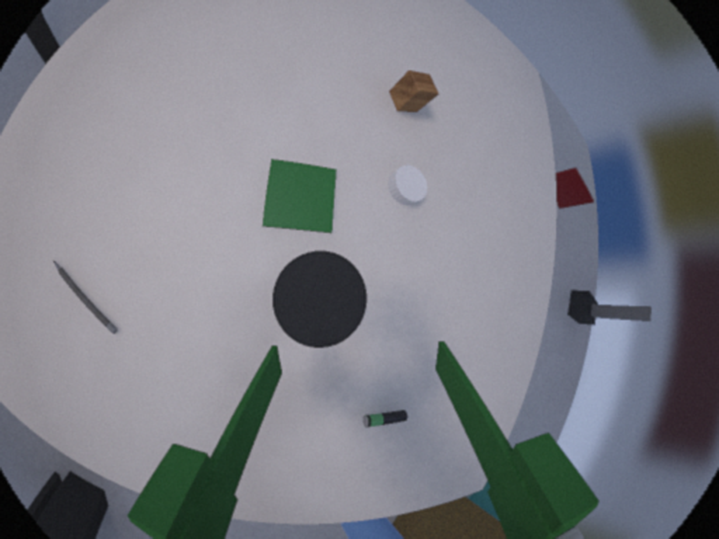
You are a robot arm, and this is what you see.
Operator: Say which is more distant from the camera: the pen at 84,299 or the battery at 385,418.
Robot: the battery
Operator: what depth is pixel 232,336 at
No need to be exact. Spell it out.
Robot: twenty centimetres
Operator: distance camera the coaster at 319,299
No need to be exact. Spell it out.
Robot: twenty-three centimetres
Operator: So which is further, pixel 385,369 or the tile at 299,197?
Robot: pixel 385,369
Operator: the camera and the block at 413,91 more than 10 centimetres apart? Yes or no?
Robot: yes
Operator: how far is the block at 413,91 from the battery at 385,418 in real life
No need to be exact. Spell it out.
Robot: thirty-six centimetres
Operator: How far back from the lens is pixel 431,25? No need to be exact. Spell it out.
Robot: thirty-two centimetres
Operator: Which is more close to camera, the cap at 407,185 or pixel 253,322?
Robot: pixel 253,322
